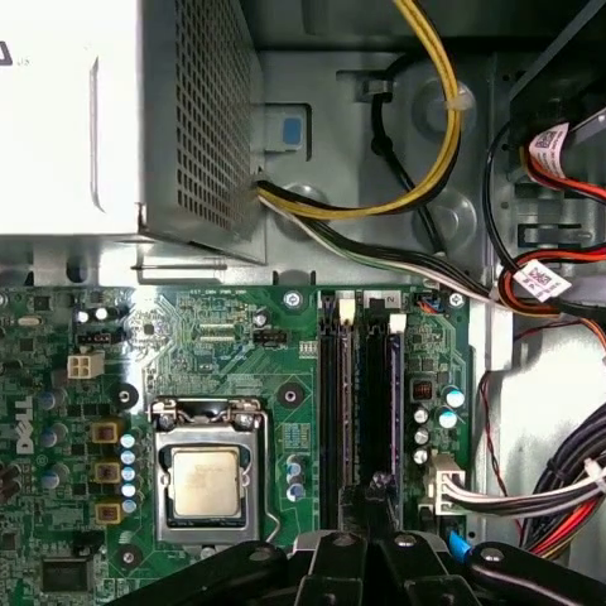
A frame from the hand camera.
Tell me how wide the CPU socket is.
That'd be about 4.7 cm.

How far does the CPU socket located at x=207, y=438 sit from the green motherboard located at x=56, y=419?
Around 7.1 cm.

What's the camera's distance to the CPU socket?
It's about 22.1 cm away.

